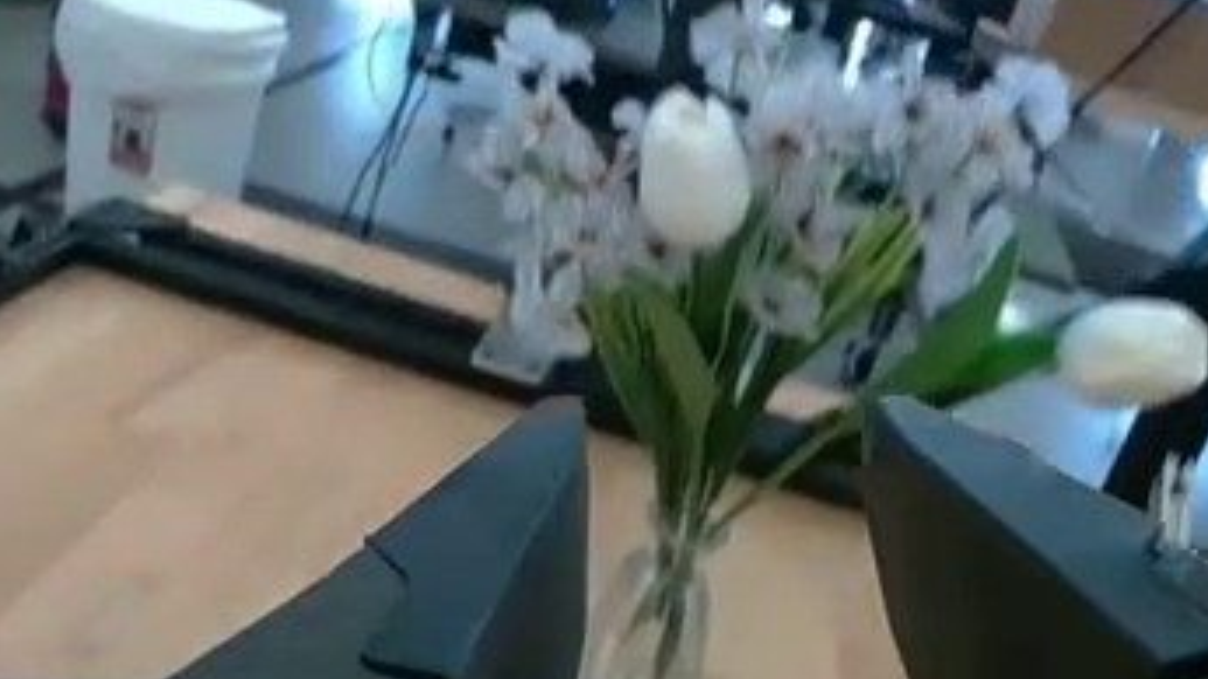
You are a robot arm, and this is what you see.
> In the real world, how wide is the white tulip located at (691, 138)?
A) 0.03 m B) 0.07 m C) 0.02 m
A) 0.03 m
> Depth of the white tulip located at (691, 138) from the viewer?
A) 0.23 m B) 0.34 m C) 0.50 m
B) 0.34 m
